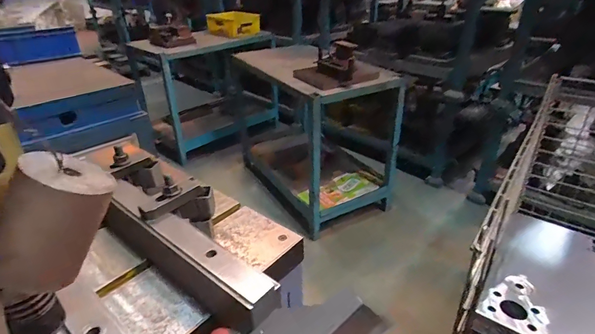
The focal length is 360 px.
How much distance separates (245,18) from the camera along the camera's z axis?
2.486 metres

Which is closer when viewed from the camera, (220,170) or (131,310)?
(131,310)

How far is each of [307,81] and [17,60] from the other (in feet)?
4.096

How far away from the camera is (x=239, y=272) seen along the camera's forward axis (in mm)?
433

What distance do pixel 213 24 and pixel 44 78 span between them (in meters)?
1.486

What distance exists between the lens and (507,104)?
6.734 ft

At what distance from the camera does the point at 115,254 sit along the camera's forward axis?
22.67 inches

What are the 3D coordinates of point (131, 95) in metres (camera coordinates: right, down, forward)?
(-0.596, -0.256, 1.274)

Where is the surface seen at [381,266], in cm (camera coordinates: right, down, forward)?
(41.7, 49.6, 177.3)

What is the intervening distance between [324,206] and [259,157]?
2.237 feet

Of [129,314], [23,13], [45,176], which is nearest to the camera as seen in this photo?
[45,176]

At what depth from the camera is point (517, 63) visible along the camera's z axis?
2150 mm

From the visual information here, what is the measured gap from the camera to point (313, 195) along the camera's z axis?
161.7 centimetres

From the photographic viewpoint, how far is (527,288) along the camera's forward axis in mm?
499

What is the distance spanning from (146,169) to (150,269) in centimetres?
19.7

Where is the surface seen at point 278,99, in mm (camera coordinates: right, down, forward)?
(-151, -535, 2807)

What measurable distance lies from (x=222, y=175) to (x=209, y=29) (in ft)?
3.873

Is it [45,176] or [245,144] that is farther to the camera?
[245,144]

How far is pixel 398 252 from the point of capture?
5.909ft

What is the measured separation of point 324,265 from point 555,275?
4.076 ft

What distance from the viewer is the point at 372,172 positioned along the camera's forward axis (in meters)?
1.946

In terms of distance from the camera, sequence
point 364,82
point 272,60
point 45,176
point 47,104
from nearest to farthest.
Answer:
point 45,176, point 47,104, point 364,82, point 272,60

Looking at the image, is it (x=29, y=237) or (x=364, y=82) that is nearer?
(x=29, y=237)
